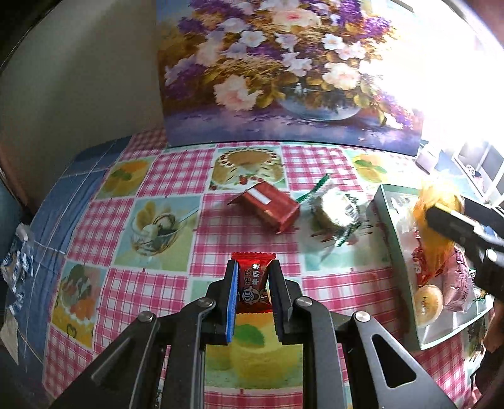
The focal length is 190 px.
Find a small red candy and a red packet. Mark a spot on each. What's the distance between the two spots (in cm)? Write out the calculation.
Small red candy: at (254, 285), depth ≈ 10.8 cm
Red packet: at (268, 209), depth ≈ 22.6 cm
Gap in the image plane ≈ 5.1 cm
Depth gap = 22.6 − 10.8 = 11.8 cm
Distance = √(gap in the image plane² + depth gap²) = √(5.1² + 11.8²) = 12.9 cm
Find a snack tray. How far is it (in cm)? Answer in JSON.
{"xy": [389, 217], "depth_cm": 20.6}
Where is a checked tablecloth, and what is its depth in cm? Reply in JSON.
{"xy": [151, 296], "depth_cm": 18.8}
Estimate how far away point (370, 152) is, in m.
0.342
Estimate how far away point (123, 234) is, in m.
0.241
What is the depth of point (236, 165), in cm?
31.9
